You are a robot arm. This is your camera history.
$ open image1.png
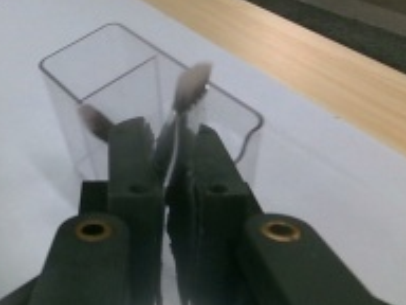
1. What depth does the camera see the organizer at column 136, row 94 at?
around 280 mm
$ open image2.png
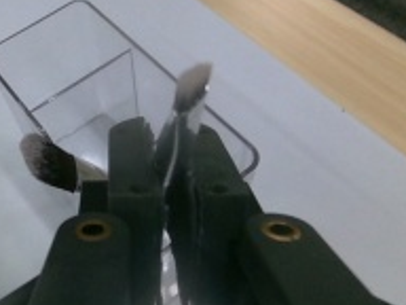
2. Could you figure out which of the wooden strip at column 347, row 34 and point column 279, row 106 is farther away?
the wooden strip at column 347, row 34
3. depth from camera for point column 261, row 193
around 285 mm
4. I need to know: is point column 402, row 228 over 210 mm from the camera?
yes
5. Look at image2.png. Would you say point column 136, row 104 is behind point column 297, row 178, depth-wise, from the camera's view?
no
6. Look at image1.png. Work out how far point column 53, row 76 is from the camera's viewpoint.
around 257 mm
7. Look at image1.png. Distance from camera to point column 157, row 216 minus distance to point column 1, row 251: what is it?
around -214 mm
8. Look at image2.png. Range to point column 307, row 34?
around 385 mm
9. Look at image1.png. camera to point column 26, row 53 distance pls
around 428 mm
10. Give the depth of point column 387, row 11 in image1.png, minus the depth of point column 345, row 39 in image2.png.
1232 mm
